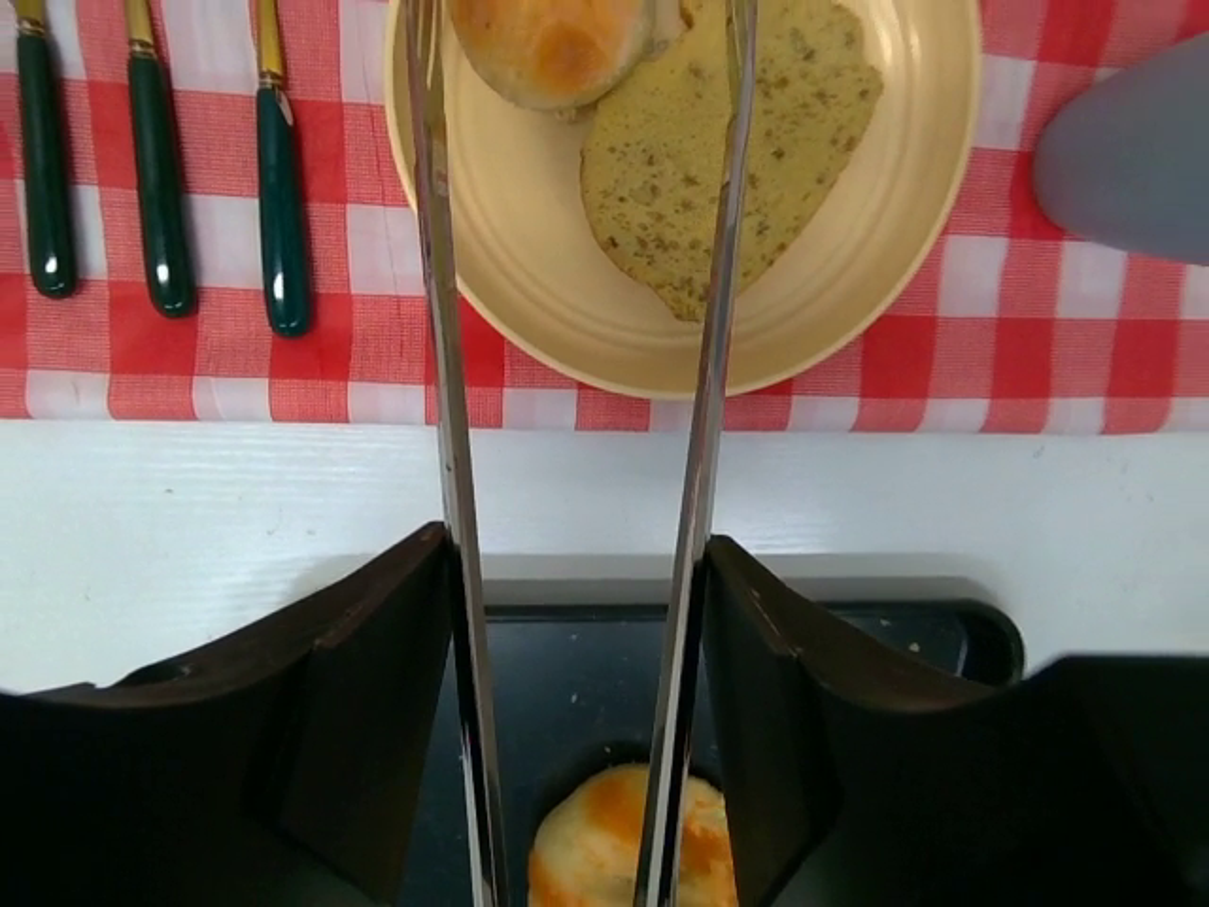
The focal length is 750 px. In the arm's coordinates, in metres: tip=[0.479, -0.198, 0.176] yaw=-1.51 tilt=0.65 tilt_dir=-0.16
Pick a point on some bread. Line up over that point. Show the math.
Bread: at (586, 849)
Going straight down, the gripper lands at: (532, 413)
Offset right in the image ≈ 0.019 m
Offset up in the image ≈ -0.196 m
Image right, in the arm's axes = (cos(yaw), sin(yaw)) = (cos(-1.51), sin(-1.51)) = (0.061, -0.998)
Image up, in the arm's axes = (-sin(yaw), cos(yaw)) = (0.998, 0.061)
Move = offset right × image right + offset up × image up = 0.019 × (0.061, -0.998) + (-0.196) × (0.998, 0.061) = (-0.194, -0.031) m
Target = tip + move = (0.479, -0.198) + (-0.194, -0.031) = (0.285, -0.229) m
Length of the move = √((-0.194)² + (-0.031)²) = 0.196 m
Lined up already (within 0.02 m)? 0.196 ≥ 0.02, so no
